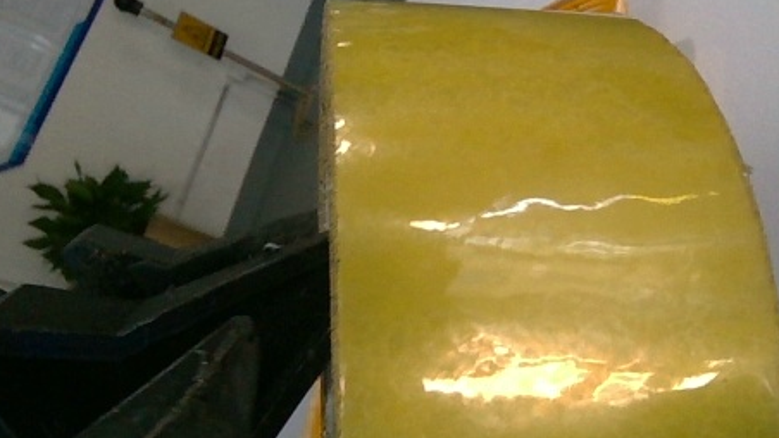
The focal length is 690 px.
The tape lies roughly 2.1 centimetres from the fingertips.
